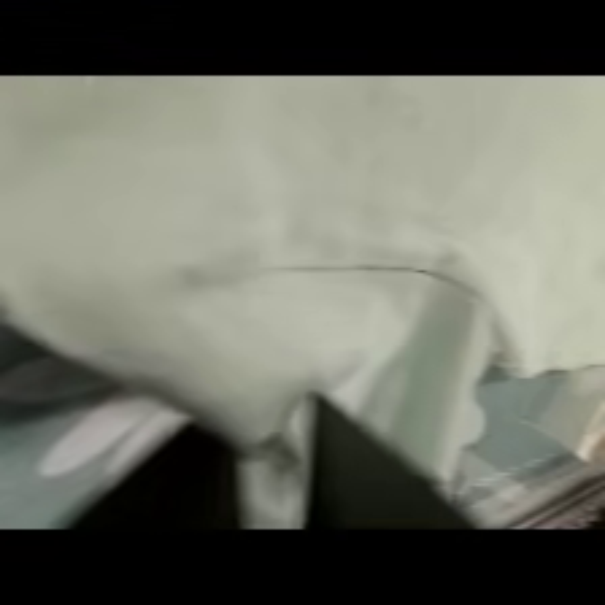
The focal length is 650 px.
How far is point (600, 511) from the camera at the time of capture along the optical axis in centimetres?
59.2

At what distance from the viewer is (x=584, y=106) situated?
0.216 m
